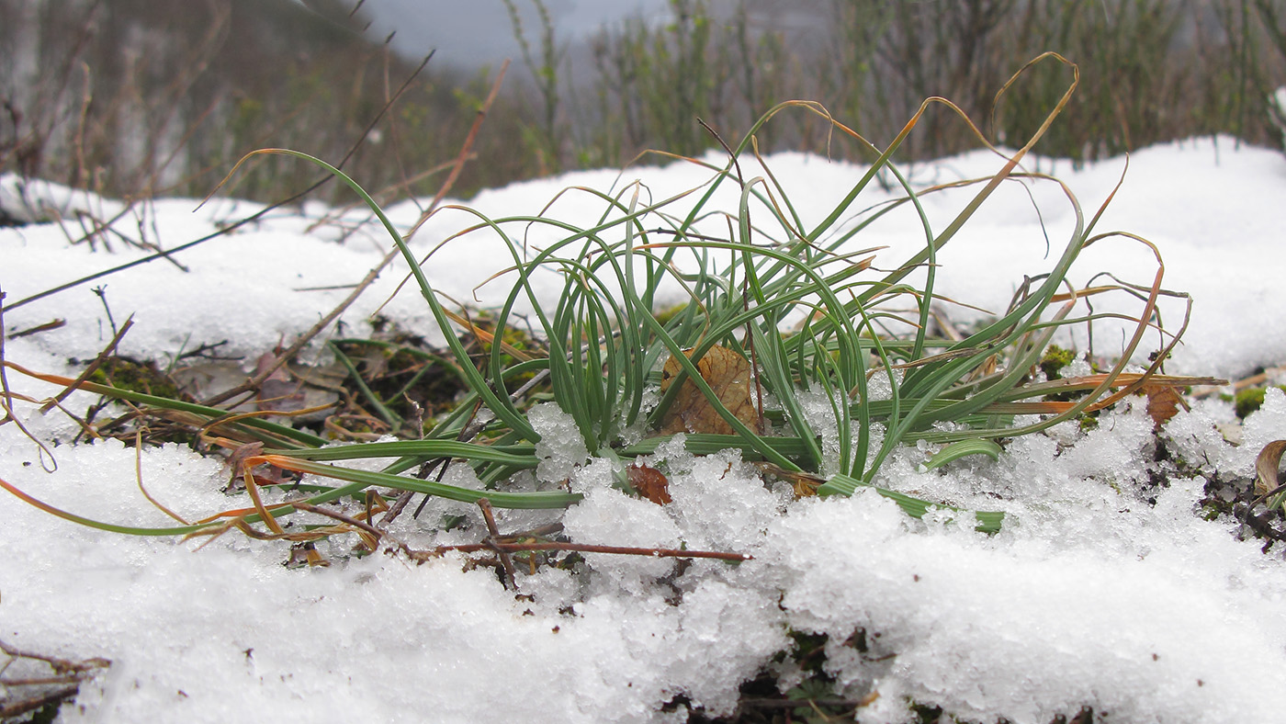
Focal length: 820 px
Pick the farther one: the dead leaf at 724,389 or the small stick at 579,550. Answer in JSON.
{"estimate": "dead leaf"}

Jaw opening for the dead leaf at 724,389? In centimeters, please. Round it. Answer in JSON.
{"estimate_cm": 4}

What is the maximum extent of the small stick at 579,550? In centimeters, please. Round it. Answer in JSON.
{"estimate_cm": 11}

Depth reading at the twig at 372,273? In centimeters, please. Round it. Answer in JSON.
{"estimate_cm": 37}

